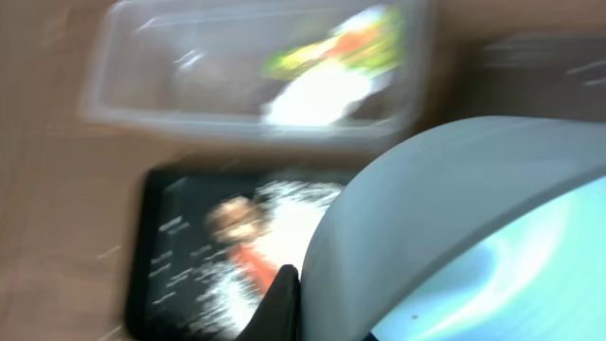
Find the real distance, not the image one, between the spot at pixel (555, 27) and the spot at pixel (468, 283). (Unit: centimetres) Return JSON. -> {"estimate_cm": 28.0}
Work out how far the spot at pixel (94, 223) is from the spot at pixel (218, 112). (Unit: centimetres) Return JSON. -> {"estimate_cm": 23.4}
Guess how far the spot at pixel (149, 206) is from the lens. (Unit: centimetres) Return JSON. -> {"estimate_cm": 35.3}
The spot at pixel (218, 112) is how far from the camera, in centimetres? Return JSON. -> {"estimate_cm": 37.3}
Report the depth value at the spot at pixel (94, 223). (Unit: centimetres) Return JSON. -> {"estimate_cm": 41.4}
How far away from the viewer does the spot at pixel (326, 194) sit, in centimetres? Return JSON. -> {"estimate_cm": 30.8}
So how far away from us is the spot at pixel (347, 251) in this picture, in centimetres? Return JSON. -> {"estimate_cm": 7.1}
what's the real distance the spot at pixel (149, 206) to the spot at pixel (347, 251)
(Unit: centimetres) Return JSON. -> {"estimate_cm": 34.1}
